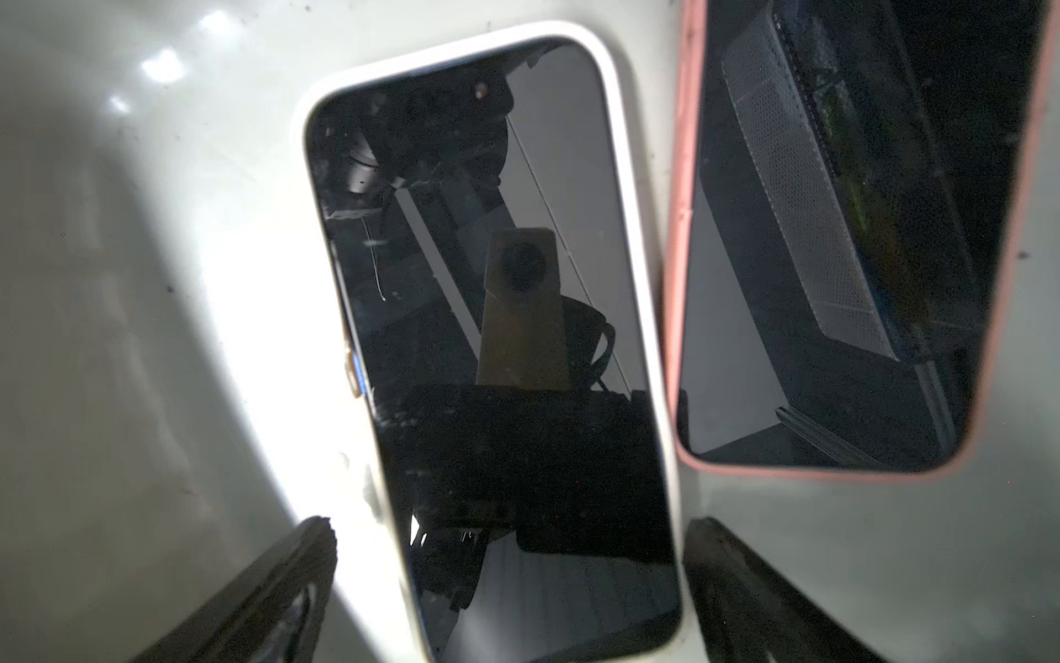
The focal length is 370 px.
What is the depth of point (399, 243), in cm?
9.6
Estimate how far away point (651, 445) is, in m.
0.097
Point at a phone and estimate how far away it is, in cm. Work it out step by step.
Position in the image: (469, 153)
Endpoints: (355, 377), (654, 327)
Size in pixels = sqrt((654 - 355)**2 + (377 - 327)**2) = 303 px
Physical size ~ 8.0 cm
Distance from the camera = focal length * physical size / size in pixels = 370 * 8.0 / 303 = 9.8 cm
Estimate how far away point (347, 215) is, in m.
0.096
